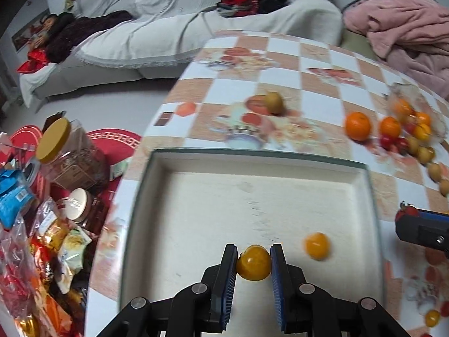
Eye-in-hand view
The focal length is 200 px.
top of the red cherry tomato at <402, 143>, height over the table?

Roughly 1.8 cm.

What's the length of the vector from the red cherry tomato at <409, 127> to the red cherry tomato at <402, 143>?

Roughly 5.5 cm.

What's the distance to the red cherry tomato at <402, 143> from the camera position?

Roughly 22.2 cm.

